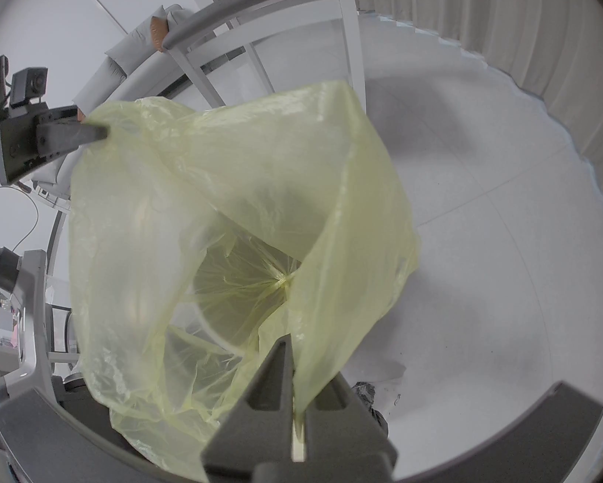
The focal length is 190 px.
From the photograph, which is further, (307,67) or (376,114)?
(307,67)

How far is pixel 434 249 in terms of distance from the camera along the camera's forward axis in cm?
37.5

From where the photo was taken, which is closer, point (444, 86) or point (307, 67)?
point (444, 86)

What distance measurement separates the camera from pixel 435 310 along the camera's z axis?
0.339 m

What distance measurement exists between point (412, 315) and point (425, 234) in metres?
0.178

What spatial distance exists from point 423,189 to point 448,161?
0.130 m

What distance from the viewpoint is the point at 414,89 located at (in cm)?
52.9

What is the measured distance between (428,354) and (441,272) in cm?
17.3

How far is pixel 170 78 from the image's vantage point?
1.109m

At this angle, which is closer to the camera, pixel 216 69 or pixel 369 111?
pixel 369 111

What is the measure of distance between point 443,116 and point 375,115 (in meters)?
0.229

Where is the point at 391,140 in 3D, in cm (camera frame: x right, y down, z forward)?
(26.3, -29.1, 49.0)

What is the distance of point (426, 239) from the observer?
0.386 meters

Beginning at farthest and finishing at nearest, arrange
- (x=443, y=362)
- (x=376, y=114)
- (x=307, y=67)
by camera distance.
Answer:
(x=307, y=67) > (x=376, y=114) > (x=443, y=362)

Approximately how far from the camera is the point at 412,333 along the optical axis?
34.0 centimetres

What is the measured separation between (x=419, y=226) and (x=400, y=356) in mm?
285

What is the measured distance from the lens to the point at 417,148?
458 millimetres

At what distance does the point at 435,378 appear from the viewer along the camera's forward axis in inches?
11.59

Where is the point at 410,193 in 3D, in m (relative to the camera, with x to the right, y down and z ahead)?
(0.267, -0.117, 0.429)

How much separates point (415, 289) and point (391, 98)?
2.070ft

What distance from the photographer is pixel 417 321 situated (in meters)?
0.344

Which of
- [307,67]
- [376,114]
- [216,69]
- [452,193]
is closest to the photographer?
[452,193]

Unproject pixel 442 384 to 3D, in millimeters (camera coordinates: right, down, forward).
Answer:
(292, 292, 285)
